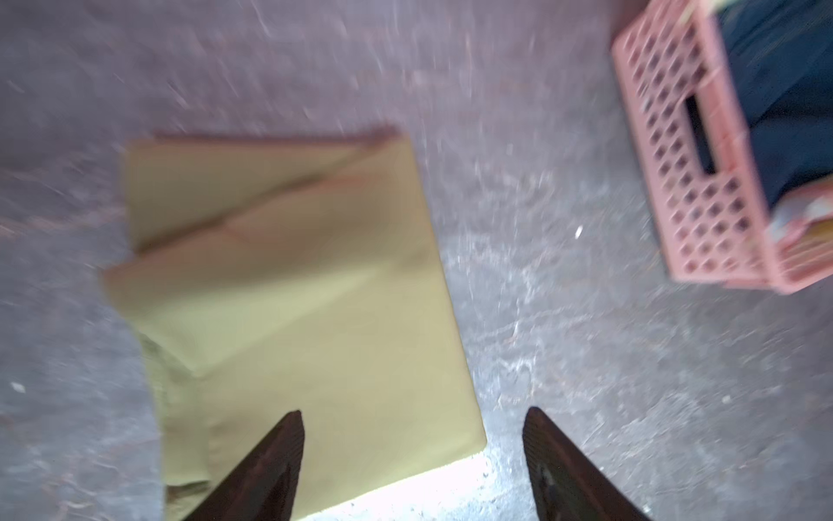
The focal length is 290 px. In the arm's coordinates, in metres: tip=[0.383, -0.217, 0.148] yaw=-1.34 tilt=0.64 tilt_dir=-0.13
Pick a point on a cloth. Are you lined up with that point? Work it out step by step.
Cloth: pixel (282, 294)
Going straight down, the gripper lands at: (373, 356)
Offset right in the image ≈ -0.059 m
Offset up in the image ≈ 0.041 m
Image right, in the arm's axes = (cos(yaw), sin(yaw)) = (cos(-1.34), sin(-1.34)) = (0.229, -0.973)
Image up, in the arm's axes = (-sin(yaw), cos(yaw)) = (0.973, 0.229)
Move = offset right × image right + offset up × image up = -0.059 × (0.229, -0.973) + 0.041 × (0.973, 0.229) = (0.026, 0.067) m
New position = tip + move = (0.383, -0.217) + (0.026, 0.067) = (0.409, -0.150) m
Length of the move = √(0.026² + 0.067²) = 0.072 m
Lined up (within 0.02 m)? 0.072 ≥ 0.02, so no
